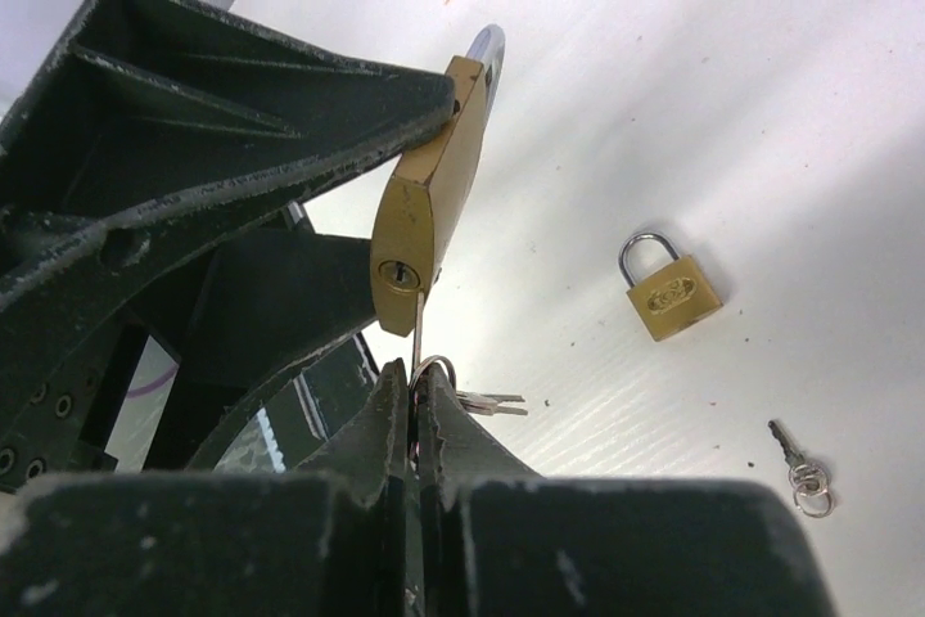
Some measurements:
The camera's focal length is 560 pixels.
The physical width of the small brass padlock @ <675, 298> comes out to four centimetres.
